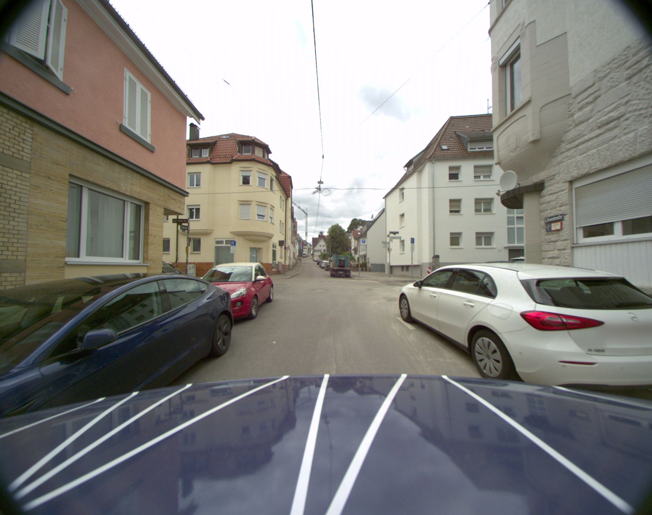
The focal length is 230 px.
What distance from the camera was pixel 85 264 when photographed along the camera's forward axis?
18.4ft

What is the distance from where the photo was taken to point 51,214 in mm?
4756

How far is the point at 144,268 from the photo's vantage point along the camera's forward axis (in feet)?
23.5

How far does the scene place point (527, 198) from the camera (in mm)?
6196

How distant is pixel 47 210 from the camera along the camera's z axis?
466 cm

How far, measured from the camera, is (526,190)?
6.48m

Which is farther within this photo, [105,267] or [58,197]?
[105,267]

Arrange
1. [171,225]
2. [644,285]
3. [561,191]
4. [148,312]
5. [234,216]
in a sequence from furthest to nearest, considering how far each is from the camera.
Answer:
[234,216]
[171,225]
[561,191]
[644,285]
[148,312]

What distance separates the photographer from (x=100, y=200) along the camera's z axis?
6135 millimetres

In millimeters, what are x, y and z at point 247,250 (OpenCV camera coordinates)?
(-7328, -840, 20903)

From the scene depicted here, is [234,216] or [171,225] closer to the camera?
[171,225]

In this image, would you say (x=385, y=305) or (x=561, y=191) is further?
(x=385, y=305)

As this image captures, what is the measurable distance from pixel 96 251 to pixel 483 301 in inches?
343

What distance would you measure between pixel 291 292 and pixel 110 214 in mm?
6994

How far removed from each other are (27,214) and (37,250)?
69cm

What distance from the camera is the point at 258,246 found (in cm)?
2164

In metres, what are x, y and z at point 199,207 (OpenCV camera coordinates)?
(-11.70, -4.82, 20.92)

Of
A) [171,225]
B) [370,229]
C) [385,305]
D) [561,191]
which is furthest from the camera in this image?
[370,229]

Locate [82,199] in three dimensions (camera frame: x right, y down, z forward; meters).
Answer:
(-5.91, -1.46, 5.53)

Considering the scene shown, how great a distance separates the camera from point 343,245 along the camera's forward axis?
2482 inches

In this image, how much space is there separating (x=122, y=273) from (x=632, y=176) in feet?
39.1

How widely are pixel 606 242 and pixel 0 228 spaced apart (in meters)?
12.8

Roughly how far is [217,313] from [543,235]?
804 centimetres
